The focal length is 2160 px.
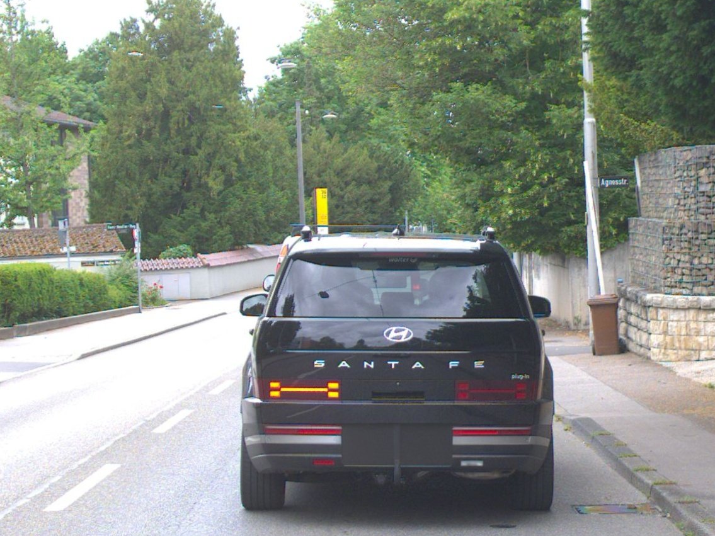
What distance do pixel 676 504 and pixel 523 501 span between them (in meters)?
1.35

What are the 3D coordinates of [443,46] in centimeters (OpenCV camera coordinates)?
(169, -434, 4277)

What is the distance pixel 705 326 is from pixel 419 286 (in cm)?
1753

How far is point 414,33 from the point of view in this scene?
45.0 m

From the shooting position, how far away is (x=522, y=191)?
43752mm

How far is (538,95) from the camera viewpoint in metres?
44.2

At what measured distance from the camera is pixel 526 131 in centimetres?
4791

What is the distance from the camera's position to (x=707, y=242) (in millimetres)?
29360

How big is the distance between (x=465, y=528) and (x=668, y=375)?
50.3 ft

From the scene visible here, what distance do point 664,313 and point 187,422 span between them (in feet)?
39.2

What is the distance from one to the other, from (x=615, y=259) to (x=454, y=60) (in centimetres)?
799

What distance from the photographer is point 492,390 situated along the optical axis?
473 inches

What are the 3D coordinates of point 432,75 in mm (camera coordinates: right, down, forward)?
(1665, -4250, 48105)

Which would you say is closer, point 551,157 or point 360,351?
point 360,351

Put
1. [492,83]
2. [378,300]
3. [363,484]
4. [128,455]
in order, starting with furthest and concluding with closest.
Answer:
[492,83]
[128,455]
[378,300]
[363,484]

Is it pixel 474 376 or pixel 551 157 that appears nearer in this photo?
pixel 474 376

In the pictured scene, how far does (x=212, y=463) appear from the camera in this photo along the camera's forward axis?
54.1 feet

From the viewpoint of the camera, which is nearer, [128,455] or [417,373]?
[417,373]

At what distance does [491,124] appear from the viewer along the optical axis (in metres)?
43.7

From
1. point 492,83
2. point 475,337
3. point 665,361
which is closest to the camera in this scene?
point 475,337

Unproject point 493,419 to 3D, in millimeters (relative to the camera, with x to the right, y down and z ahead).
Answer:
(755, 835, 11974)

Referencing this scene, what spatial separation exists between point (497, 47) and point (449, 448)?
31.9 meters

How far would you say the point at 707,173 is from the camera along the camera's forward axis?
2949 centimetres
